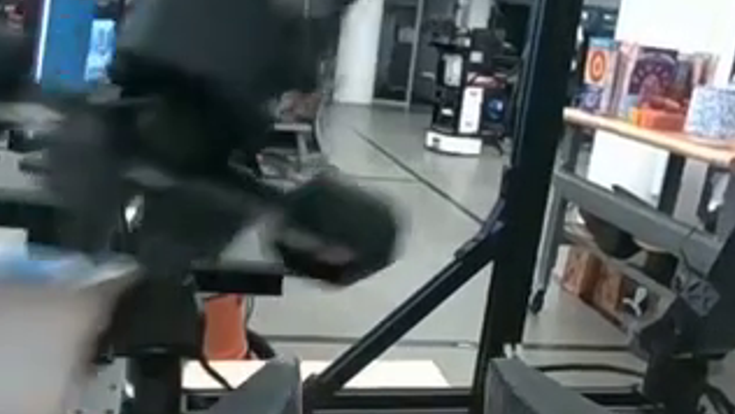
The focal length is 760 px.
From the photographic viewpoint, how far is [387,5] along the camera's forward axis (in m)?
5.562

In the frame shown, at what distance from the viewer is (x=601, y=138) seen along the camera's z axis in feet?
11.652

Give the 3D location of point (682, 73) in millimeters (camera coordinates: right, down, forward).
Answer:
(1340, -565, 3330)

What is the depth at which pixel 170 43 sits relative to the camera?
0.735 feet

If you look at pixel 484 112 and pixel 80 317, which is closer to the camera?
pixel 80 317

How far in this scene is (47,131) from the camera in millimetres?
248

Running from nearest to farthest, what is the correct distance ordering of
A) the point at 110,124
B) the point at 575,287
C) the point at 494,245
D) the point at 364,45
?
1. the point at 110,124
2. the point at 494,245
3. the point at 575,287
4. the point at 364,45

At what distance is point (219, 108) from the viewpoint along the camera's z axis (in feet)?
0.794

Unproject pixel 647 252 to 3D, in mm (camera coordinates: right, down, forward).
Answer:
(1164, 194, 3200)

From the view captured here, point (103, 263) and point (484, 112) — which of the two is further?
point (484, 112)

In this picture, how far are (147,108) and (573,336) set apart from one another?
3344 mm

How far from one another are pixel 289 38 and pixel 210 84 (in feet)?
0.092

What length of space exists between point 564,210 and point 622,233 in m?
0.434

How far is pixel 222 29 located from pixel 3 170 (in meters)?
1.034

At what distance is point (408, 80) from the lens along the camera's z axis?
5653 mm

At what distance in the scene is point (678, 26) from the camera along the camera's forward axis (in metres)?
3.868

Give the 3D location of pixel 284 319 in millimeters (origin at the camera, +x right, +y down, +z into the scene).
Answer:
(-350, 475, 3126)

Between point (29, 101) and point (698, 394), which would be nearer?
point (29, 101)

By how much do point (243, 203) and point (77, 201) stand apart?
5.5 cm

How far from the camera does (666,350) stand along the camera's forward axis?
34.37 inches

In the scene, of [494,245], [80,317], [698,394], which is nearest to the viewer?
[80,317]

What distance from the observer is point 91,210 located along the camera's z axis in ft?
0.800

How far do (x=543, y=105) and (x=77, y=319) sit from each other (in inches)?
23.51
